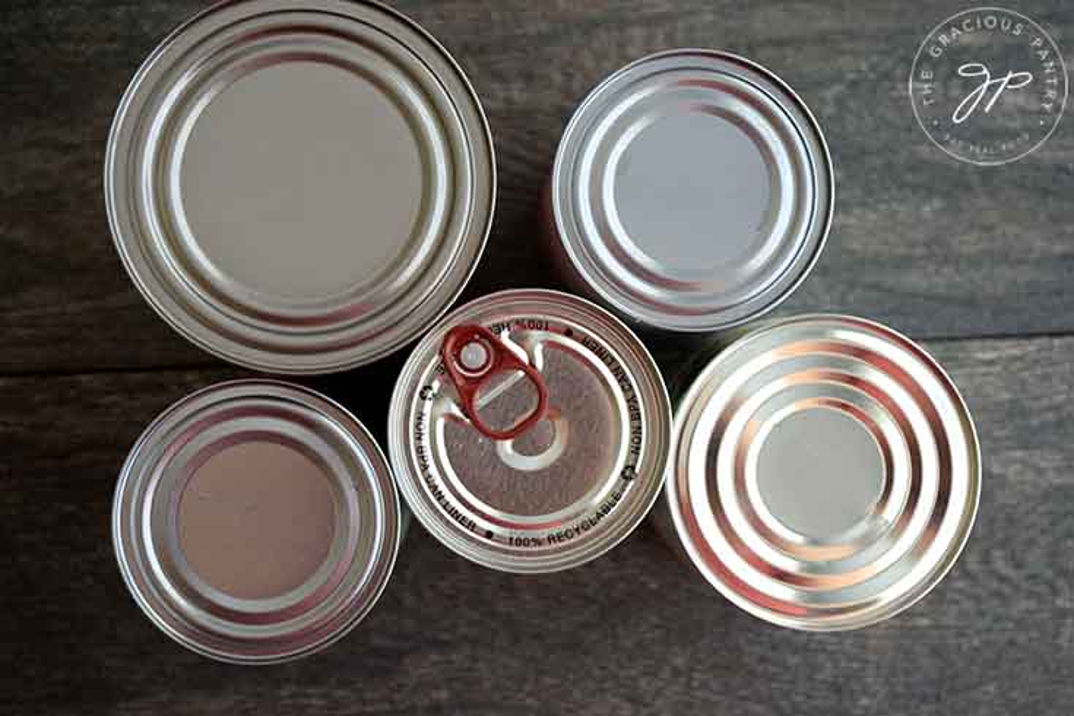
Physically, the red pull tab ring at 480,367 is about 32mm in length.
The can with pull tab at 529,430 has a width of 75mm.
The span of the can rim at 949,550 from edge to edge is 86mm.
